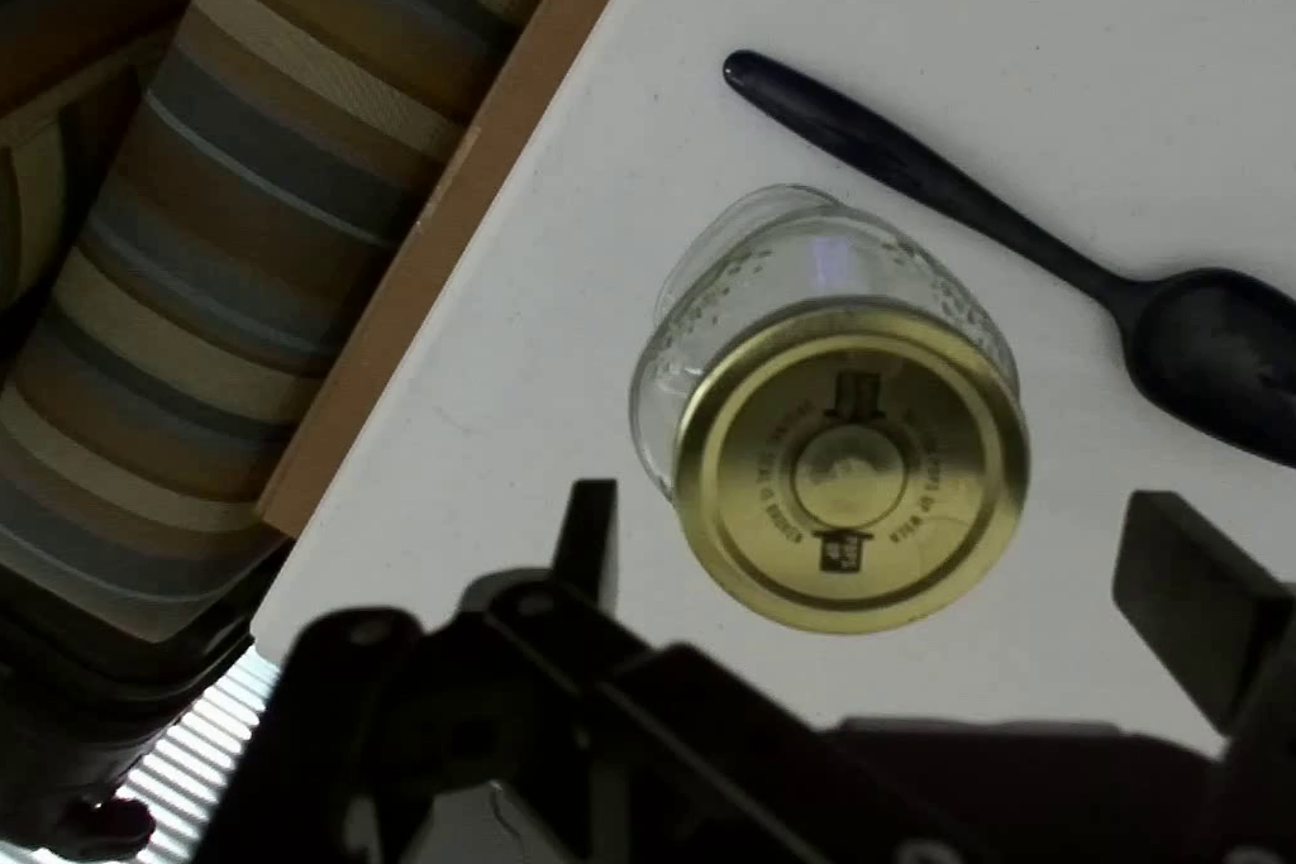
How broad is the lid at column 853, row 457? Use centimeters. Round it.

6cm

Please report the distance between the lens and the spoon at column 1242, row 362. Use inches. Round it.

13in

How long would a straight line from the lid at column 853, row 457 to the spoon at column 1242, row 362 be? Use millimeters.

227mm

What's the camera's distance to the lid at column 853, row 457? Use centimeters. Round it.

16cm

